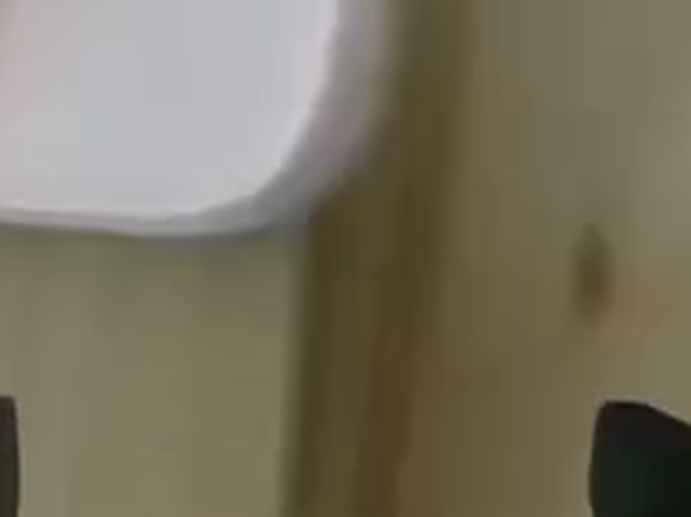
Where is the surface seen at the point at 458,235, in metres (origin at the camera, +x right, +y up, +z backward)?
(0.025, 0.005, -0.272)

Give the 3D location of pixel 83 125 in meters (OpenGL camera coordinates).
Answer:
(-0.052, 0.026, -0.223)

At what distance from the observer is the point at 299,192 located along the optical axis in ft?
0.70

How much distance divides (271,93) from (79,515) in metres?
0.10

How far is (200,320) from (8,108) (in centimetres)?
5.9

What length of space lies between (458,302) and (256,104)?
0.09 metres

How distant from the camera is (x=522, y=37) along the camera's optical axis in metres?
0.27

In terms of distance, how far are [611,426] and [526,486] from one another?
170 mm

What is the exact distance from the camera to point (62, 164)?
22.3 cm

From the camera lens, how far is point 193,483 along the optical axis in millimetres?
240

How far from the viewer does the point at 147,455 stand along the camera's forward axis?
241 millimetres

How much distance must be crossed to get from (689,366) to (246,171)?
0.12 m

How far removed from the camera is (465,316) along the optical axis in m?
0.27

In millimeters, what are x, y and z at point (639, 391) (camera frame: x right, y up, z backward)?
(64, -30, -267)

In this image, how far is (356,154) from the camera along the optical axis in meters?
0.22

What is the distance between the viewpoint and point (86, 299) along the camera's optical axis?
24.3 cm

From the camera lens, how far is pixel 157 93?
0.715 feet

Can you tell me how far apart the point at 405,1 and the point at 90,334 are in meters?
0.11
